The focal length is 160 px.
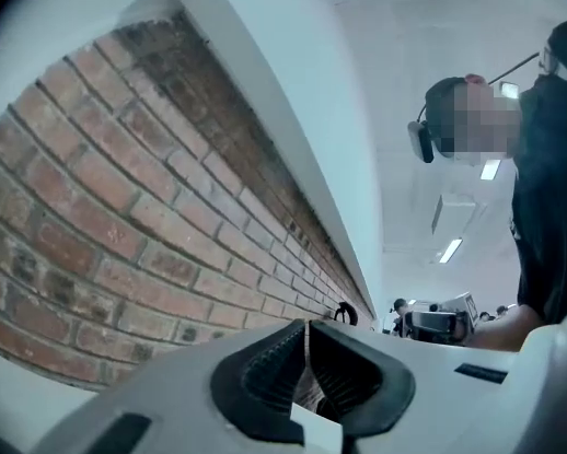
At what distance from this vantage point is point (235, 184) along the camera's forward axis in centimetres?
42.3

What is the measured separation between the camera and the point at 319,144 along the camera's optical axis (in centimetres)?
47.1

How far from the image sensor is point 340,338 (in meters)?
0.07

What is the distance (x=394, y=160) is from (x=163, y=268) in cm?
270.2

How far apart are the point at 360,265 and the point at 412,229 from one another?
2.82 metres

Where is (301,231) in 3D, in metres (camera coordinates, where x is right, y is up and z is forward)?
(0.074, -0.018, 0.679)

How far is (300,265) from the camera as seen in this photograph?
67.5 cm

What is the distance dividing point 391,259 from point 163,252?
193.34 inches

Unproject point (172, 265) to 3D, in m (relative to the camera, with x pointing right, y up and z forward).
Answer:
(-0.218, -0.071, 0.292)

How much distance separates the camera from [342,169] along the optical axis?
0.66m

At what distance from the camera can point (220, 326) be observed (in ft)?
1.18

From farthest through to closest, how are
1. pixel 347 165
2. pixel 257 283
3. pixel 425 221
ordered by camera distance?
1. pixel 425 221
2. pixel 347 165
3. pixel 257 283

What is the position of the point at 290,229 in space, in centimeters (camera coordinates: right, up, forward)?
(2.6, -0.8, 61.9)

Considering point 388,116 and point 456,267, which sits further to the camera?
point 456,267

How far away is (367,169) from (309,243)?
100.6 centimetres

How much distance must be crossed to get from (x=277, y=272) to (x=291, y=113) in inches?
18.70

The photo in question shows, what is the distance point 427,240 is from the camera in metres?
2.84

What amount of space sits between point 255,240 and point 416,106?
2.29 meters

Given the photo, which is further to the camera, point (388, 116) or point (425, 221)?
point (425, 221)

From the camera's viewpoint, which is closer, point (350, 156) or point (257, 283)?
point (257, 283)

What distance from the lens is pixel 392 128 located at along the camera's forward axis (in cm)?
166.4

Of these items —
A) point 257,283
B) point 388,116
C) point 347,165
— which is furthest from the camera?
point 388,116

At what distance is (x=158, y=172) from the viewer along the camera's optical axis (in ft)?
0.89
